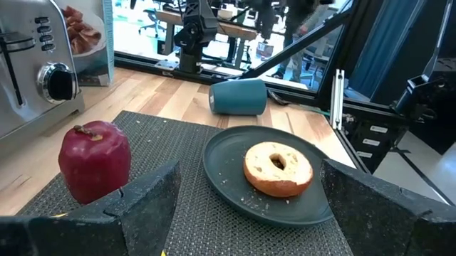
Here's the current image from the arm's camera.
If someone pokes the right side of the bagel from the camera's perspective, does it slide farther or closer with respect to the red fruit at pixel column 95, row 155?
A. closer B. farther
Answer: A. closer
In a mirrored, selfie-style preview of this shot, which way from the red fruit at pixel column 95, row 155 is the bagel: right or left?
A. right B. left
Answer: B. left
